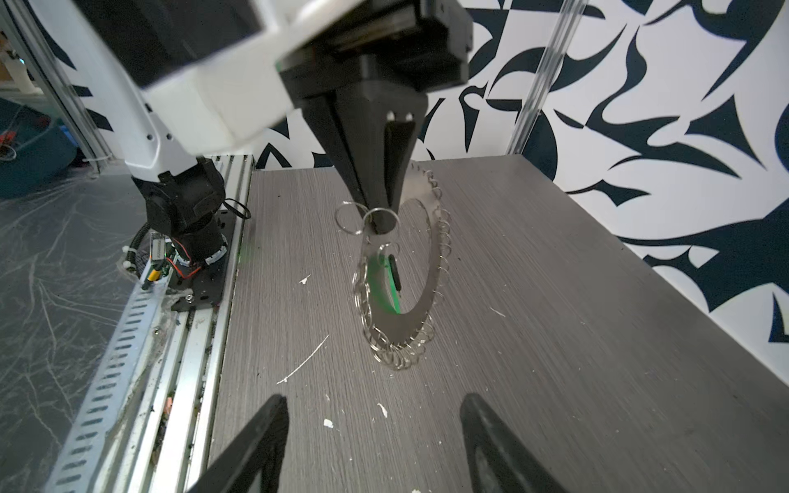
<question>If the gripper were to line up with the long scratch at <305, 358>, would it shift left or right?</question>
<answer>left</answer>
<question>how far till the fingertips are even with the aluminium rail at <191, 362></question>
<answer>About 17.8 centimetres, forward only.</answer>
<question>Let me know the depth of the long scratch at <305, 358>.</question>
<answer>It's 34.1 centimetres away.</answer>
<question>is the aluminium rail at <191, 362> on the gripper's right side
Return a boolean.</question>
<answer>false</answer>
<question>Distance of the green tag at <379, 277> from the gripper fingertips?</question>
<answer>Estimated at 8.9 centimetres.</answer>
